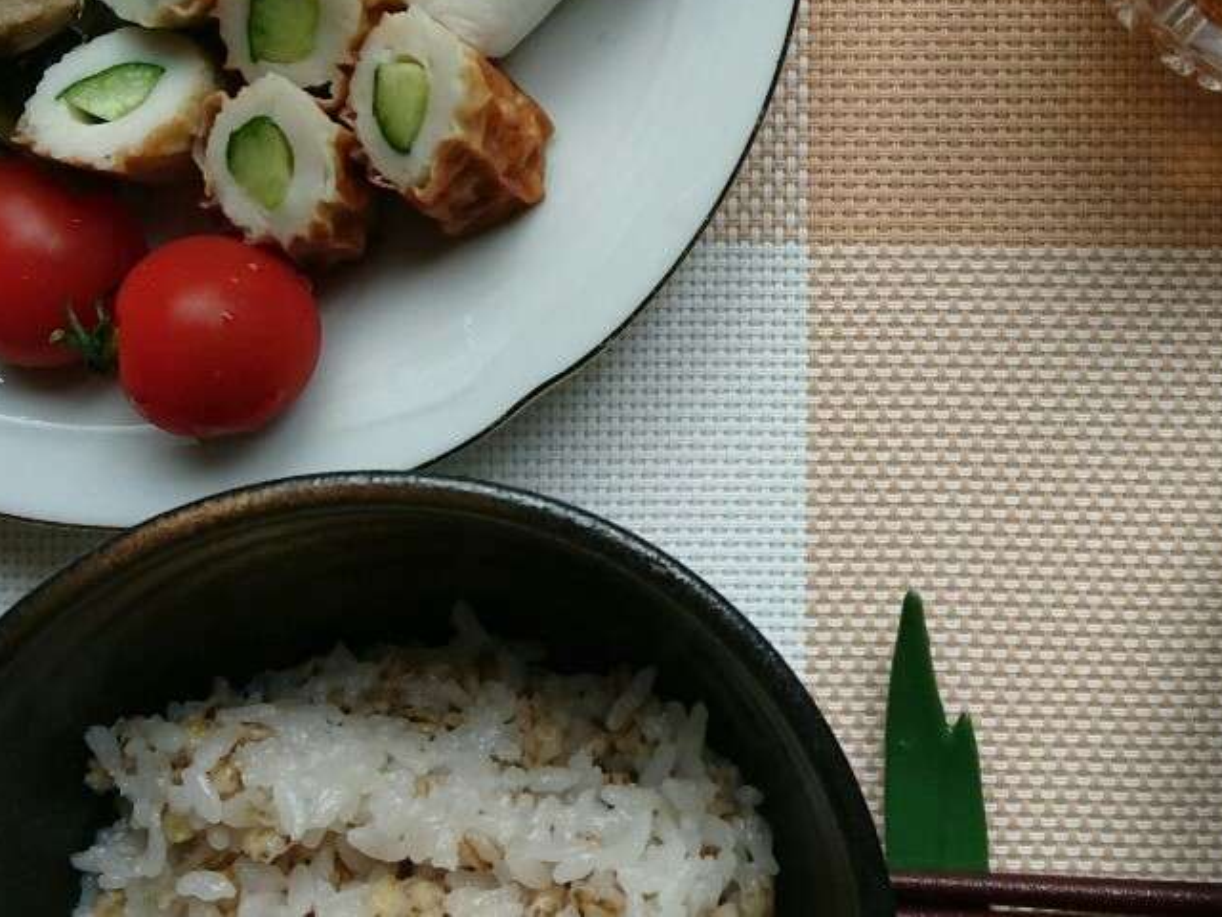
Q1. Width across the green leaf garnish, please. (in mm)
A1. 13 millimeters

Q2. Give the true size of the green leaf garnish along its longest axis.
(a) 86 millimeters
(b) 19 millimeters
(c) 41 millimeters
A2. c

Q3. Determine the physical width of the chikuwa roll @ (445, 125).
(a) 44 millimeters
(b) 86 millimeters
(c) 12 millimeters
(d) 23 millimeters
A3. d

Q4. Determine the length of the chikuwa roll @ (445, 125).
(a) 21 millimeters
(b) 14 millimeters
(c) 50 millimeters
(d) 32 millimeters
A4. d

